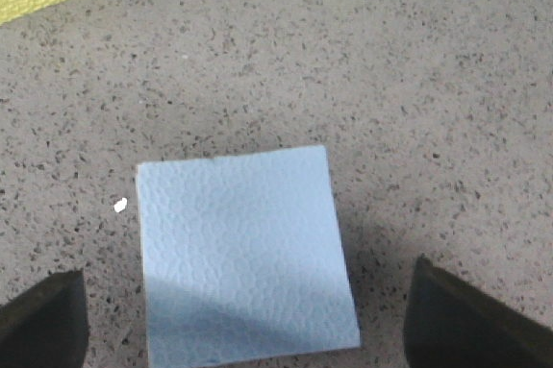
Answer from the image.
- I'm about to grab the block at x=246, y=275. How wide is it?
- I'd put it at 5.8 centimeters.
